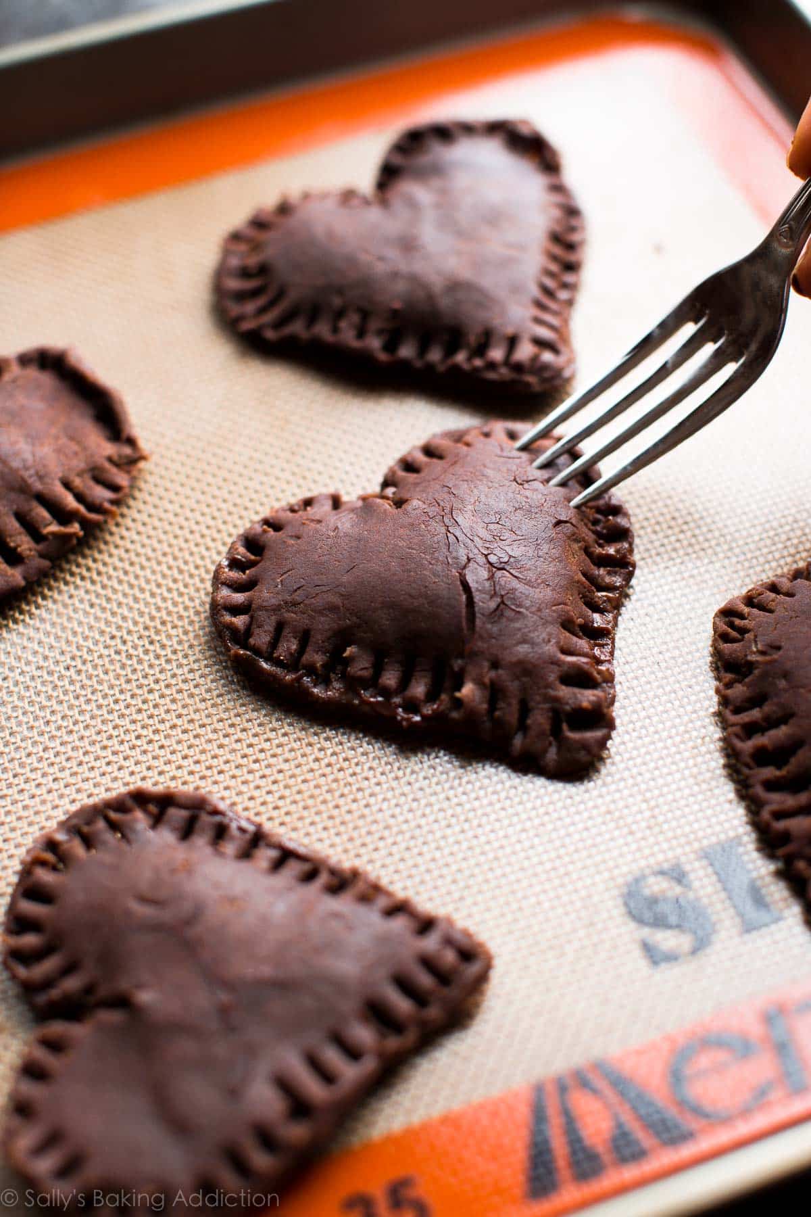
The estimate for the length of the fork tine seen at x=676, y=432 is 1.9 inches.
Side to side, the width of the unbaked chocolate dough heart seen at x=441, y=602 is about 3.1 inches.
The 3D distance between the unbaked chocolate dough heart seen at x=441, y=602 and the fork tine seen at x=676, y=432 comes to 2.4 inches.
